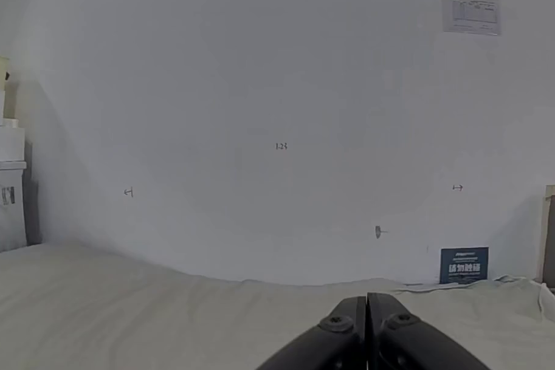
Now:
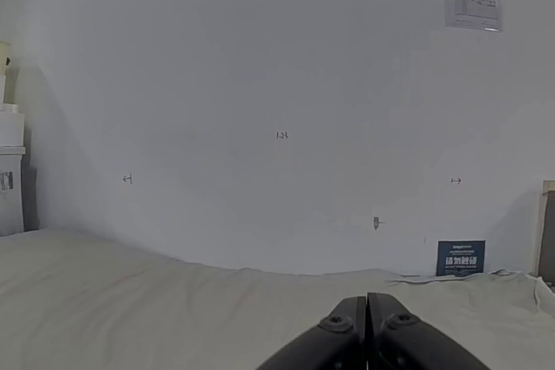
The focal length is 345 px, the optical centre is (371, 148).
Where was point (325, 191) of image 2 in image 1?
[326, 200]
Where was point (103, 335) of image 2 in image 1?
[105, 349]
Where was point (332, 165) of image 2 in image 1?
[332, 175]
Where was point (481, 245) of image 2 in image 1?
[484, 251]
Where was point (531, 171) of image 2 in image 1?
[533, 176]
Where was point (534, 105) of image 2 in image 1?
[535, 109]
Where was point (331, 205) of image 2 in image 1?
[333, 215]
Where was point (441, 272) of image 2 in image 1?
[444, 280]
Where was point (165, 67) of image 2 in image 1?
[164, 80]
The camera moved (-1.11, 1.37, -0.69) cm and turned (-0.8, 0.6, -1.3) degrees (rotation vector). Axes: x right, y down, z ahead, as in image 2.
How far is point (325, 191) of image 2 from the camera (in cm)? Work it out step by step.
Same point in image 1: (326, 200)
Lens distortion: small
Corrected for the turn = (326, 200) rotated by (0.8, -0.6, 1.3) degrees = (321, 194)
Disparity in x = 321 - 325 = -4 px, too small to triangulate
Depth by eye ≈ 115.9 cm
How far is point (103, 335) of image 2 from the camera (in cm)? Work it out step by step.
Same point in image 1: (105, 349)
Lens distortion: too large to triangulate
Depth by eye ≈ 49.5 cm
